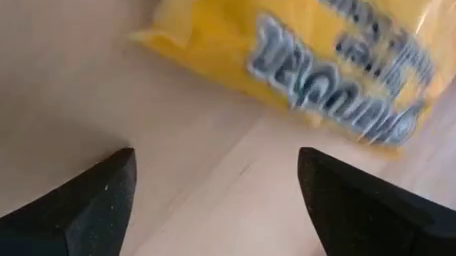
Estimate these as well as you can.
am i left of the yellow packet seen at (330,15)
(Y/N)
=> Y
How far away from the viewer does the yellow packet seen at (330,15) sit? Round it. Write numbers in words.
=> nine centimetres
